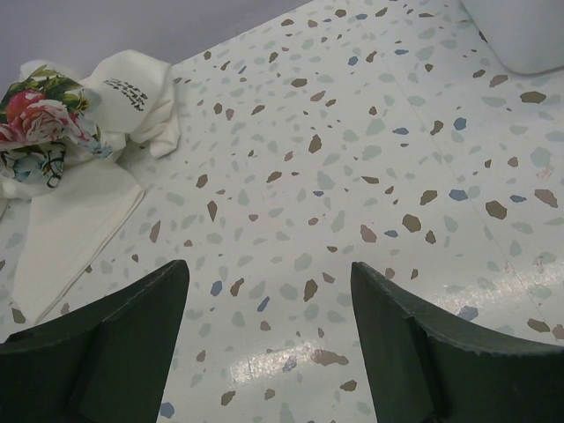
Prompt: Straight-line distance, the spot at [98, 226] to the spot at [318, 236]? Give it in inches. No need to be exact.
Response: 11 inches

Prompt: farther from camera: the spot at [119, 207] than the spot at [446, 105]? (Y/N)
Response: Y

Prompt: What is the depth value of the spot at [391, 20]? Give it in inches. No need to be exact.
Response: 17 inches

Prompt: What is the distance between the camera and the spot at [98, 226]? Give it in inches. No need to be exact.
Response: 16 inches

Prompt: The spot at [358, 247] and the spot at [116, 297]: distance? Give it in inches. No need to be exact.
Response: 10 inches

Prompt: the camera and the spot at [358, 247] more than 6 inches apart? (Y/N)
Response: Y

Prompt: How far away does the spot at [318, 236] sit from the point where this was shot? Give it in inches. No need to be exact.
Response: 13 inches

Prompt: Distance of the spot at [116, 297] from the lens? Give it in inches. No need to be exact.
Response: 4 inches

